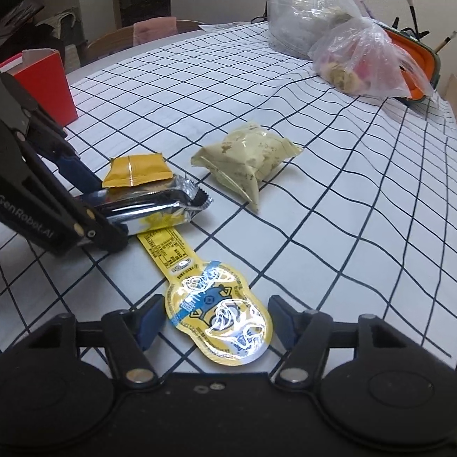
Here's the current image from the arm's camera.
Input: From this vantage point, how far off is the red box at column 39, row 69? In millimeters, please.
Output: approximately 210 millimeters
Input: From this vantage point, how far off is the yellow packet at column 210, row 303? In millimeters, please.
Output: approximately 146 millimeters
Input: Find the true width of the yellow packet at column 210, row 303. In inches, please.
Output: approximately 1.9 inches
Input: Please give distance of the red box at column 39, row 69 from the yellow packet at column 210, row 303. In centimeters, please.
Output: approximately 33.0 centimeters
